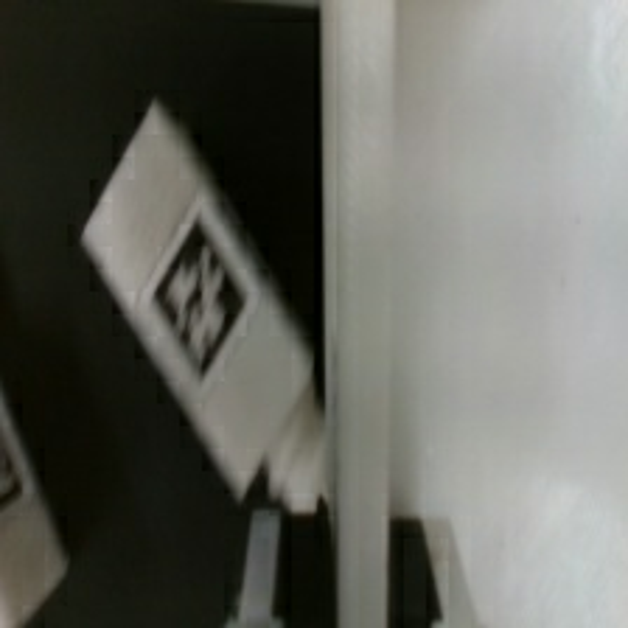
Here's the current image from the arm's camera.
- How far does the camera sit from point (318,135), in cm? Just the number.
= 15.6
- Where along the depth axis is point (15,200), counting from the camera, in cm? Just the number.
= 15.7
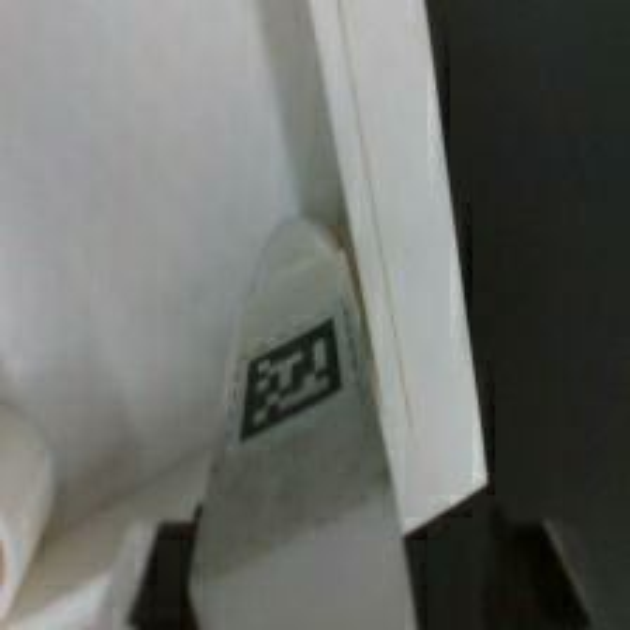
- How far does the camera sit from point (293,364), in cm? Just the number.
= 9.5
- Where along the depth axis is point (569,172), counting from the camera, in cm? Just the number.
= 15.2
